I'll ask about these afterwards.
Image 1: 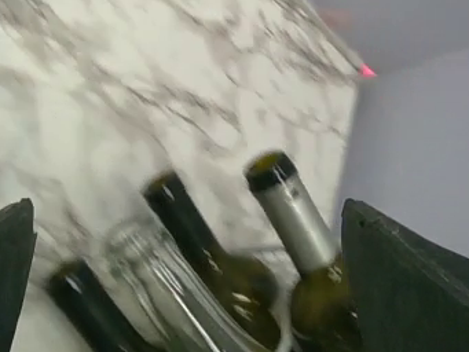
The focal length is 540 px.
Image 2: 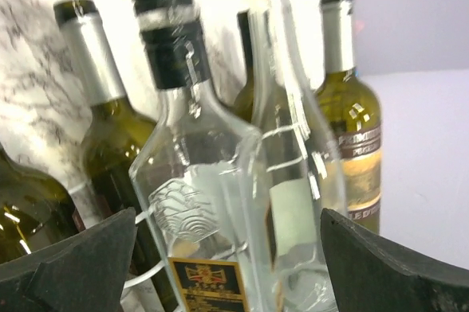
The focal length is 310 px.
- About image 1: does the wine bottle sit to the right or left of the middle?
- right
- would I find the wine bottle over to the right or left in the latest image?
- right
